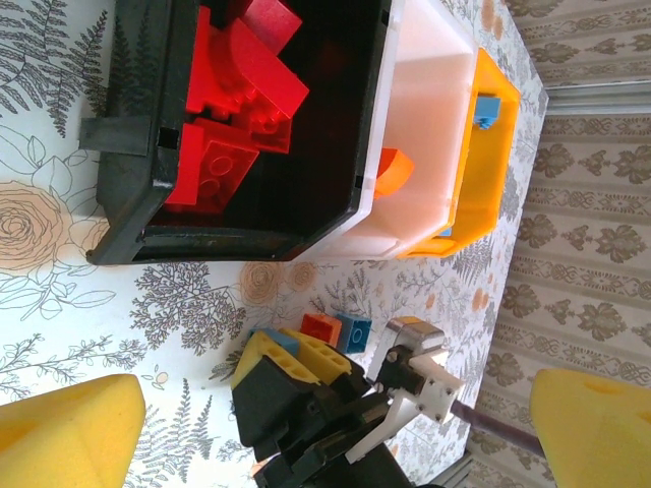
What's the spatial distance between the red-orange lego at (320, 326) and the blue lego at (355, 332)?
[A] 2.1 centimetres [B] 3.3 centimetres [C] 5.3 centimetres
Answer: [C] 5.3 centimetres
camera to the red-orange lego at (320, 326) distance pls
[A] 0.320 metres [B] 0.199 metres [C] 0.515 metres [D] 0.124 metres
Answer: [A] 0.320 metres
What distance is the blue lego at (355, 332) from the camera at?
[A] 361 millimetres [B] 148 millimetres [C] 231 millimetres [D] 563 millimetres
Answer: [A] 361 millimetres
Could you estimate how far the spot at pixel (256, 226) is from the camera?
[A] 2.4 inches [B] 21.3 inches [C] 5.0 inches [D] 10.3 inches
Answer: [D] 10.3 inches
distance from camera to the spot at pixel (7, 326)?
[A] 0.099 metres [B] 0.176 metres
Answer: [B] 0.176 metres
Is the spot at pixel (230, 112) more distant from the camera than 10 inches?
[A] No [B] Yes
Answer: [A] No
